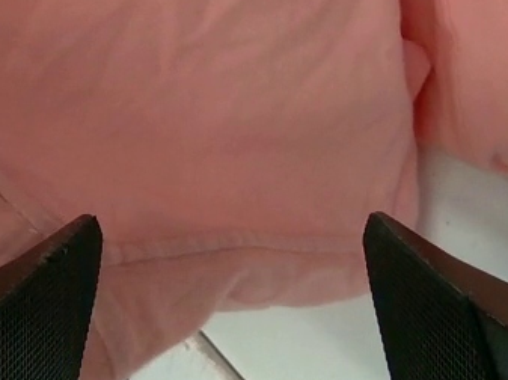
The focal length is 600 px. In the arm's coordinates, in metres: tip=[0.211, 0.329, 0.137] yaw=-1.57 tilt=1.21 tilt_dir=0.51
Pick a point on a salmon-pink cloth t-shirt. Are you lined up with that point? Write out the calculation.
Salmon-pink cloth t-shirt: at (199, 50)
Spot straight below the gripper: (495, 209)
Offset right in the image ≈ -0.014 m
Offset up in the image ≈ 0.045 m
Image right, in the arm's axes = (cos(yaw), sin(yaw)) = (cos(-1.57), sin(-1.57)) = (0.001, -1.000)
Image up, in the arm's axes = (-sin(yaw), cos(yaw)) = (1.000, 0.001)
Move = offset right × image right + offset up × image up = -0.014 × (0.001, -1.000) + 0.045 × (1.000, 0.001) = (0.045, 0.014) m
Target = tip + move = (0.211, 0.329) + (0.045, 0.014) = (0.256, 0.343) m
Distance to move = √(0.045² + 0.014²) = 0.047 m
Lined up (within 0.02 m)? 0.047 ≥ 0.02, so no
